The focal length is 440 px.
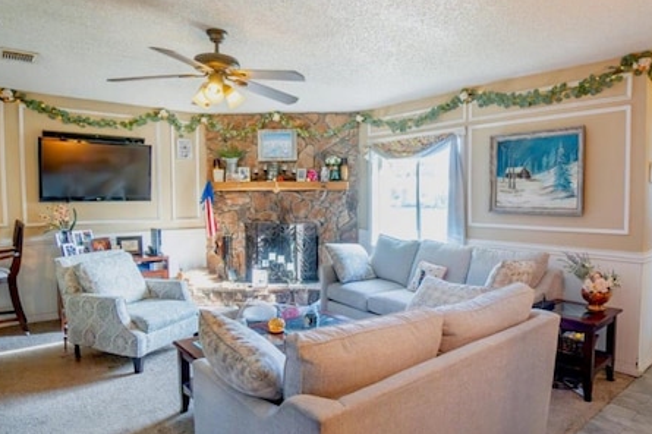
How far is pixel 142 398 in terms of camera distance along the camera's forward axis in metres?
3.17

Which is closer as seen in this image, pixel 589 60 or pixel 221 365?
pixel 221 365

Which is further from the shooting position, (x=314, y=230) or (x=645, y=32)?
(x=314, y=230)

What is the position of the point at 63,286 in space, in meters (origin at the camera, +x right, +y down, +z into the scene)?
(-2.11, 0.57, 3.85)

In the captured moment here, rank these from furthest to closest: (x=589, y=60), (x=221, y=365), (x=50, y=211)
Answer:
(x=50, y=211), (x=589, y=60), (x=221, y=365)

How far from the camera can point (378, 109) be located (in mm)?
5423

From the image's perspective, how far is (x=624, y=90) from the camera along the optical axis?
3.16 metres

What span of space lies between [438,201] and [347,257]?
1.26 m

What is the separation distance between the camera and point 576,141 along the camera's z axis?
3.45m

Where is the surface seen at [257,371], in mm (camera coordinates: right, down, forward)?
(-237, 552, 1588)

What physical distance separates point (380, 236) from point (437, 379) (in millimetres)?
3292

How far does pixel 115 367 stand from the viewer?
147 inches

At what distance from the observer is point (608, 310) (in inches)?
120

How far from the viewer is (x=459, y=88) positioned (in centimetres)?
436

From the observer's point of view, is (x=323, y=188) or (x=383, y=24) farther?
(x=323, y=188)

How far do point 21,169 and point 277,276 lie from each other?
299 cm

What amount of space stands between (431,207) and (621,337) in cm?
234

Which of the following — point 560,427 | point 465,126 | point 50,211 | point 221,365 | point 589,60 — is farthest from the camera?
point 50,211

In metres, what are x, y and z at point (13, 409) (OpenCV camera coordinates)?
(-1.99, 1.25, 3.06)

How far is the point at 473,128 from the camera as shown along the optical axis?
4270 mm

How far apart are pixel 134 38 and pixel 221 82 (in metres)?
0.84

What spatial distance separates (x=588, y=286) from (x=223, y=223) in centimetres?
447

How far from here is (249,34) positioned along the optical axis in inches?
121
